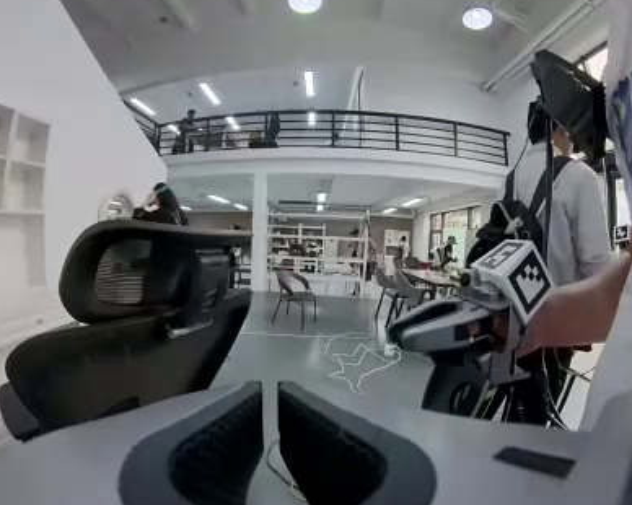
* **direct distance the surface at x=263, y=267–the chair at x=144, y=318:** 13.9 feet
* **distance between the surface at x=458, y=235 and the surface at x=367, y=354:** 18.9 feet
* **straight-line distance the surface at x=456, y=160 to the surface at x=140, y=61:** 22.7 feet
